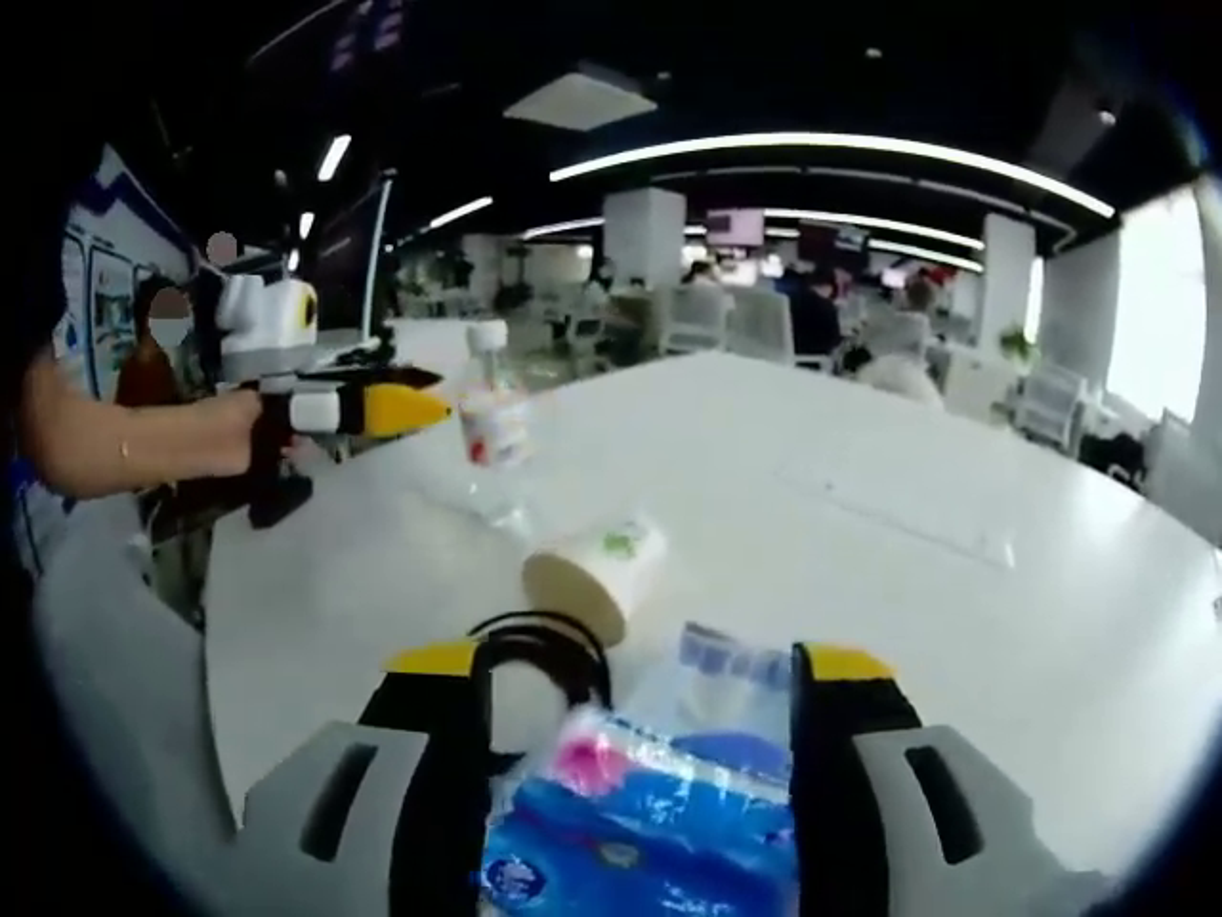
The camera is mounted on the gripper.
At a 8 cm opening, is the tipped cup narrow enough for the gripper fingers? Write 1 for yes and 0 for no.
1

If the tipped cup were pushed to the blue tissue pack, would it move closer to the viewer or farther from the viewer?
closer

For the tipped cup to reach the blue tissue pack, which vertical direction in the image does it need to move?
down

